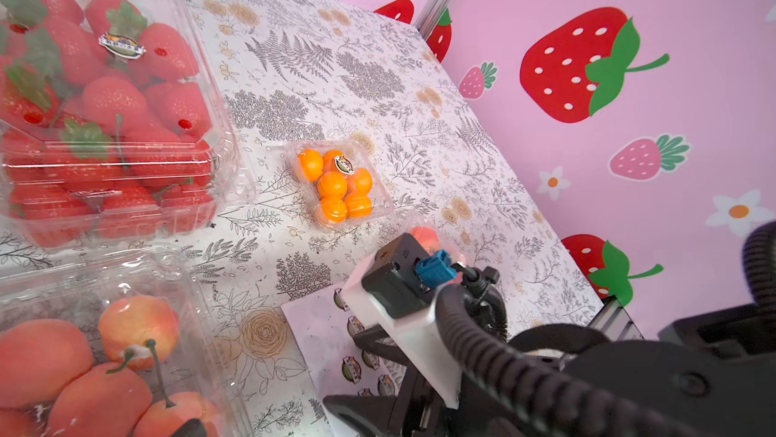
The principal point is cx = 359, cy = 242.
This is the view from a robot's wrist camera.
### What are the camera-frame x, y, z coordinates of the sticker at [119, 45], in centimeters? The axes are x right, y down, z forward.
[-16.4, -14.0, 21.7]

